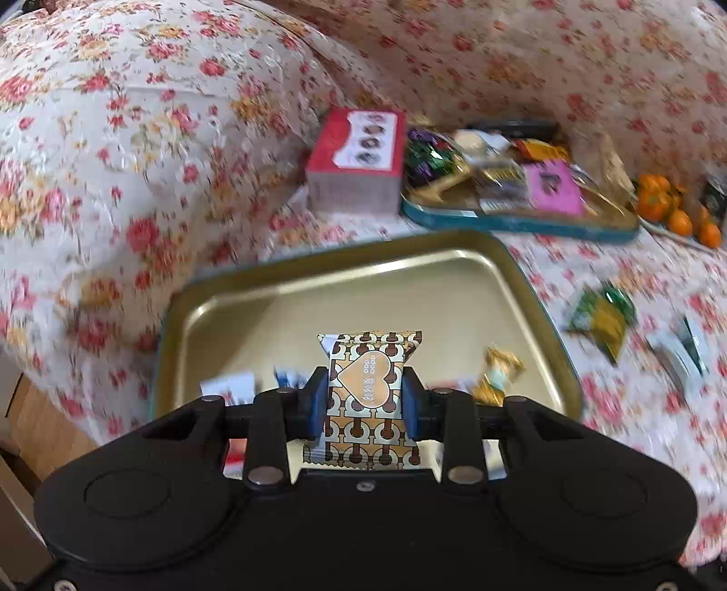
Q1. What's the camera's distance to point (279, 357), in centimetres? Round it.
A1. approximately 27 cm

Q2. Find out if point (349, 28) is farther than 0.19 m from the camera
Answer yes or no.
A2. yes

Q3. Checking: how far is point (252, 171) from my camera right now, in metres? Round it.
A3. approximately 0.30 m

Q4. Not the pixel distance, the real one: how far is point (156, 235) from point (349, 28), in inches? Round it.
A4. approximately 13 in

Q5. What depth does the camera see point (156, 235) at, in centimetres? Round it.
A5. approximately 21 cm

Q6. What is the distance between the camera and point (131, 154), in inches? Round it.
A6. approximately 7 in

